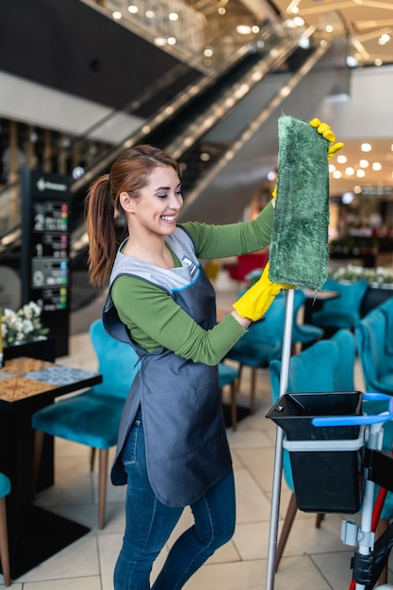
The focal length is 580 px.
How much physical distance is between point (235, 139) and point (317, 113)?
2.15 m

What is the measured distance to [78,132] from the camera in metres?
10.7

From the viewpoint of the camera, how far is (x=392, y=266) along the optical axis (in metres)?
19.5

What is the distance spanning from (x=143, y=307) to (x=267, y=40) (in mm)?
10958

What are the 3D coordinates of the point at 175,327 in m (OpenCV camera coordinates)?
(-0.05, 0.08, 1.45)

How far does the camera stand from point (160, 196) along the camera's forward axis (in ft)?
5.26

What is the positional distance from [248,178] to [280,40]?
4220mm

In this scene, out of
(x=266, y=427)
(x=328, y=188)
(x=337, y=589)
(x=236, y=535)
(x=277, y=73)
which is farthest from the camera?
(x=277, y=73)

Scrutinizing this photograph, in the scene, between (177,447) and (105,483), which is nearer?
(177,447)

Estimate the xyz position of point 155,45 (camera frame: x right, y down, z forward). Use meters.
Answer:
(-0.89, -5.36, 12.39)

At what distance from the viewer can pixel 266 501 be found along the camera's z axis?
312cm

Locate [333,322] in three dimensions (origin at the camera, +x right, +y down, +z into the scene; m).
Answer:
(1.57, 0.32, 6.63)

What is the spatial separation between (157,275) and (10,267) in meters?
5.89

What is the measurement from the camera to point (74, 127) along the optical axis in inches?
416

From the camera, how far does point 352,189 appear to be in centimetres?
2178

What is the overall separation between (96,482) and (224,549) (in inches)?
38.5

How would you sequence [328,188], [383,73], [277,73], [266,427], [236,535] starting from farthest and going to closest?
[277,73]
[383,73]
[266,427]
[236,535]
[328,188]

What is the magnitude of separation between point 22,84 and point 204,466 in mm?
8883

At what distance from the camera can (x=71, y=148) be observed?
381 inches

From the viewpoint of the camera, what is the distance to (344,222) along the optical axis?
2566 cm

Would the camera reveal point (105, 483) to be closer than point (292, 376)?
No

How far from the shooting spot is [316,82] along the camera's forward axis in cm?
947
